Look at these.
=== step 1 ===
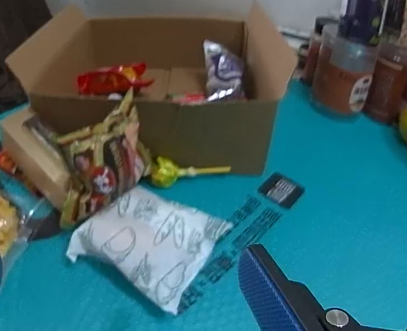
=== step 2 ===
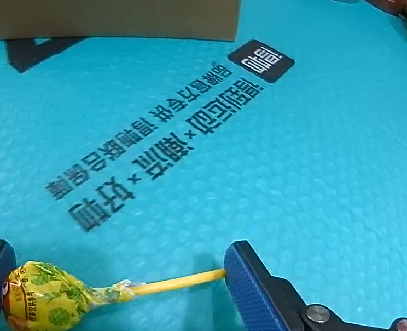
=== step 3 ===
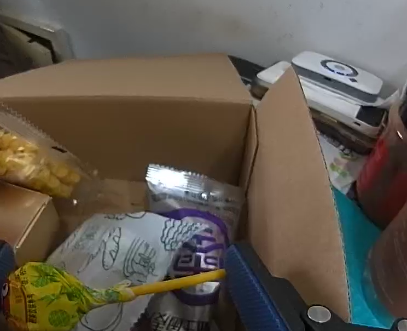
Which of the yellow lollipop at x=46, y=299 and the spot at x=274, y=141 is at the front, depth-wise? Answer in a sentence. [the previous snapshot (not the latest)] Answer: I'd say the yellow lollipop at x=46, y=299.
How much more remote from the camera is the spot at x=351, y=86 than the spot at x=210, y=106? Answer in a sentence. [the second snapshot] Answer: The spot at x=351, y=86 is 0.03 metres farther back.
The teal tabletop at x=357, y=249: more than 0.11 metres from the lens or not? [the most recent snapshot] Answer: yes
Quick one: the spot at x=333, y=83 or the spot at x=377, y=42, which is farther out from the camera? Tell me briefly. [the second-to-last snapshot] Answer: The spot at x=377, y=42, by depth.
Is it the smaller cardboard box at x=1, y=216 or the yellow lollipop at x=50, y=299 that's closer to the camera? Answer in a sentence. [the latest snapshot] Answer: The nearer one is the yellow lollipop.
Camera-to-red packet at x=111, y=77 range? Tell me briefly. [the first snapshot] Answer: Looks like 0.38 metres.
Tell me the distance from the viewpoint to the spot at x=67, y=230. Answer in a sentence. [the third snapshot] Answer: The camera is 0.19 metres from the spot at x=67, y=230.
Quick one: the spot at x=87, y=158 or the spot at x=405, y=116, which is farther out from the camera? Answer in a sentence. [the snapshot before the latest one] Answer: The spot at x=405, y=116 is farther.
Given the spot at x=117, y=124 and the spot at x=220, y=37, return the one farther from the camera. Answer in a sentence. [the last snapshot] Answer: The spot at x=220, y=37 is deeper.
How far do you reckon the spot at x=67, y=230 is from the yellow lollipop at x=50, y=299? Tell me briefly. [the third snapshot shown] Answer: 0.11 metres
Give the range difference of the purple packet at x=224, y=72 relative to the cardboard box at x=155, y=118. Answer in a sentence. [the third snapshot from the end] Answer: The purple packet at x=224, y=72 is farther by 0.13 metres.
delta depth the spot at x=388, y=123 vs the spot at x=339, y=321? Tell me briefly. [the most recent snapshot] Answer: 0.15 metres, approximately.
